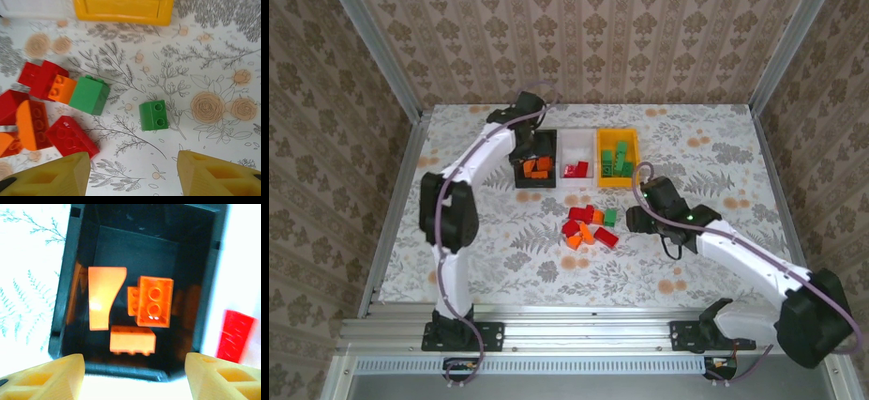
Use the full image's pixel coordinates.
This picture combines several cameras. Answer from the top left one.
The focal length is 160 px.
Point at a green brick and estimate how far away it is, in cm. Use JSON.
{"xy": [153, 115], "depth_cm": 17.1}
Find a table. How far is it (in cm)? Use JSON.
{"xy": [212, 57], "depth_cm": 20.1}
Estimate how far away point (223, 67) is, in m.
0.20
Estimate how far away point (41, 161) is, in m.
0.21
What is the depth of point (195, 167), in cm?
6.9
